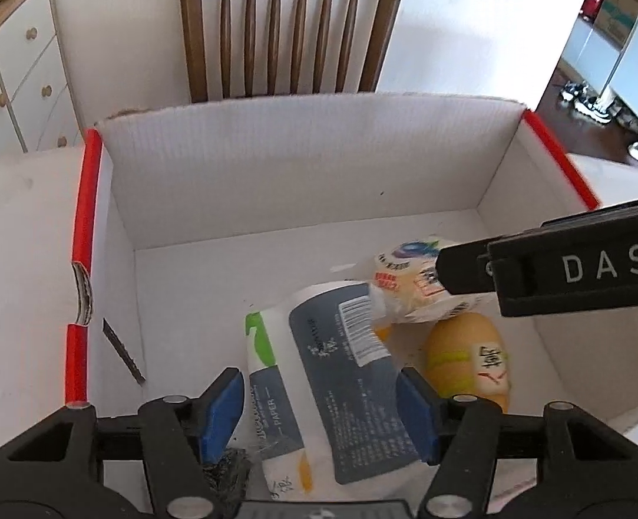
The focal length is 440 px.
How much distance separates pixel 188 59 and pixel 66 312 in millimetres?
757

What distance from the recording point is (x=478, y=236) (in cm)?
33.4

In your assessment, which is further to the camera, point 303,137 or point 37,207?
point 37,207

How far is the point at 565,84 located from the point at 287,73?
202.8 cm

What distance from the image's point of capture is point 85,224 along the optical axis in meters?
0.171

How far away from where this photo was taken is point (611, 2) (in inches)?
71.79

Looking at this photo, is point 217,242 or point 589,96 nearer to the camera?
point 217,242

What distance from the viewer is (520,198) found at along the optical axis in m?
0.292

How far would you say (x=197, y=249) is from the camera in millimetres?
295

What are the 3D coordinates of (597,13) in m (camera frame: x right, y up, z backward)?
(1.670, 1.498, -1.960)

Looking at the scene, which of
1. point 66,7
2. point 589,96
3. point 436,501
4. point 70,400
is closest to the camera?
point 436,501

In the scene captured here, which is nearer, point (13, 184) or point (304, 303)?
point (304, 303)

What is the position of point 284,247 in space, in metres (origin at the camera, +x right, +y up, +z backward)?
(-0.024, 0.008, -0.305)

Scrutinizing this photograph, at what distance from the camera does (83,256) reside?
16.2cm

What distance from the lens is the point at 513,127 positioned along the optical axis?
0.280m

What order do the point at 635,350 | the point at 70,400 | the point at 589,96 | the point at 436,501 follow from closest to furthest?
the point at 436,501, the point at 70,400, the point at 635,350, the point at 589,96

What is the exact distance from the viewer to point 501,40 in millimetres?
985

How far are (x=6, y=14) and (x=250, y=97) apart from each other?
0.586 m

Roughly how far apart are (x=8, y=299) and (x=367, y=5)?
2.846ft

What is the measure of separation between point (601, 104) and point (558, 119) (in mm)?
385

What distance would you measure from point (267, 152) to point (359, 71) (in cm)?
79.8

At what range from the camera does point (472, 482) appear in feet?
0.211

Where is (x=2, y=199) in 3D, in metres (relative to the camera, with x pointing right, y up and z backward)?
(-0.271, 0.054, -0.305)
